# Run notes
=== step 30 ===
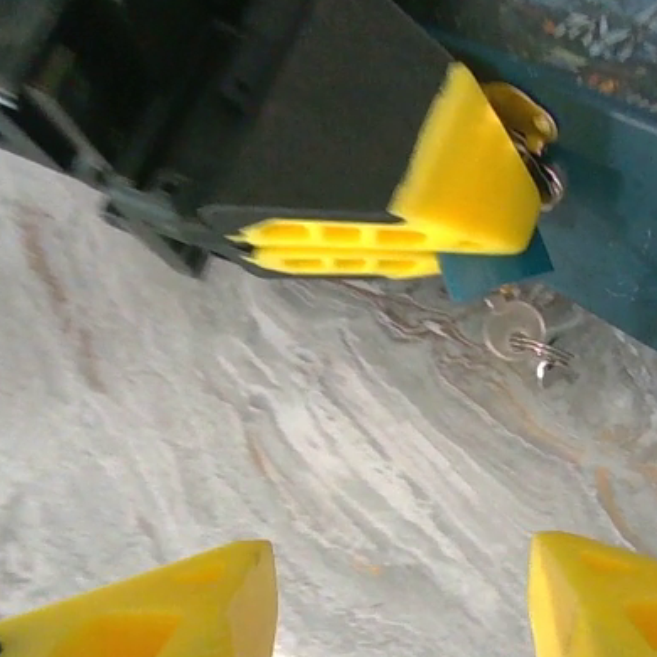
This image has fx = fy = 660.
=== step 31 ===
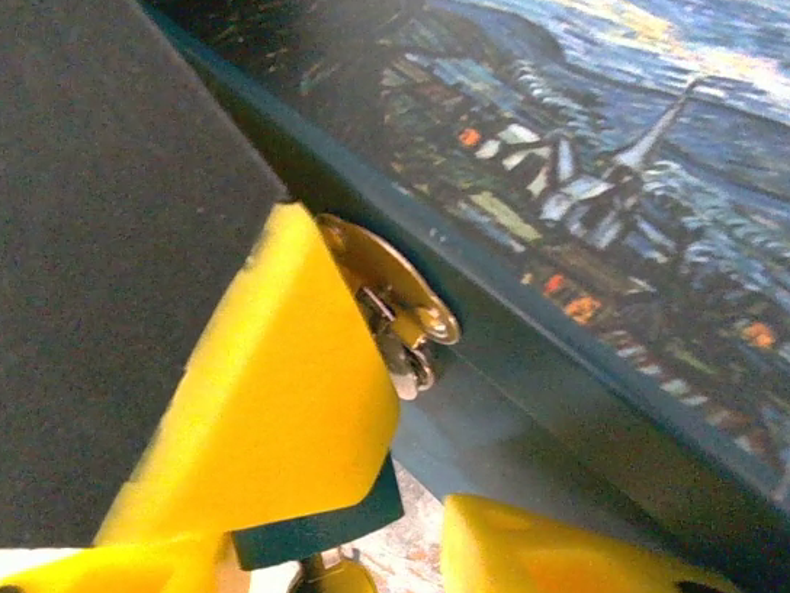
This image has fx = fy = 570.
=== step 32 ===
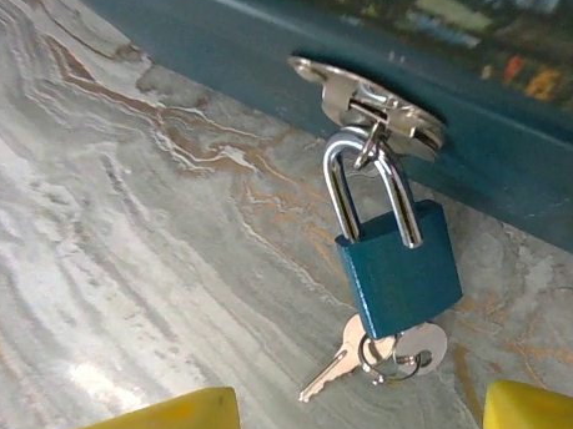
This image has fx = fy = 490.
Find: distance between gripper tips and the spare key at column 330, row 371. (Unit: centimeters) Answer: around 3.2 centimeters
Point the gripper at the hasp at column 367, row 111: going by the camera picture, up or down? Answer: up
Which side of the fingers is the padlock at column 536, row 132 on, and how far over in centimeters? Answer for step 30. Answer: 3.1 centimeters right
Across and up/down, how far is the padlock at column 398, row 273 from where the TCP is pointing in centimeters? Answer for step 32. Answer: 0.8 centimeters right, then 1.6 centimeters up
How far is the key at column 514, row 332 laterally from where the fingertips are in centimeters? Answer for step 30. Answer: 4.3 centimeters right
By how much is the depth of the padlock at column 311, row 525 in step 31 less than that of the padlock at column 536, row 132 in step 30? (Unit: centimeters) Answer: 7.4 centimeters
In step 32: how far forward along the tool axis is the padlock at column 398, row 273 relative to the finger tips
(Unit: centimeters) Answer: around 2.3 centimeters
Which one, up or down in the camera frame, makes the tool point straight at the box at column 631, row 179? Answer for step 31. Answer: up
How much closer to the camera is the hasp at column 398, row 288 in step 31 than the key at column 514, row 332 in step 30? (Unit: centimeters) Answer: 17.0 centimeters
